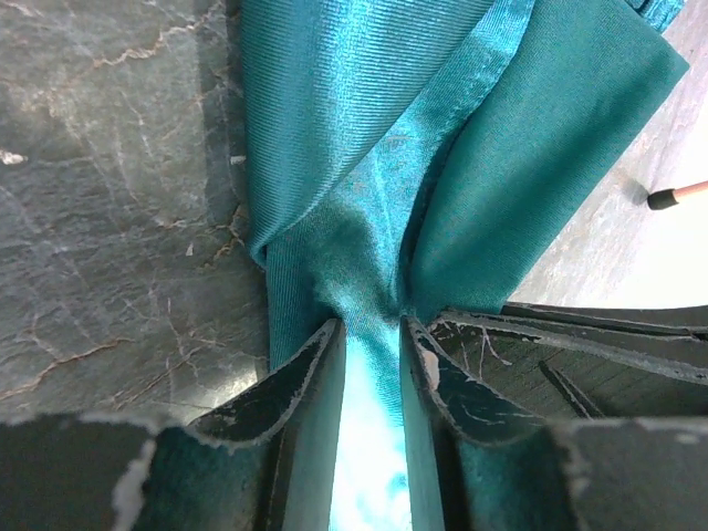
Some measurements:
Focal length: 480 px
Tell me the sideways distance I'd have to cover to line up with the fabric near column 439, row 133.
(A) left: 0.022 m
(B) right: 0.022 m
B
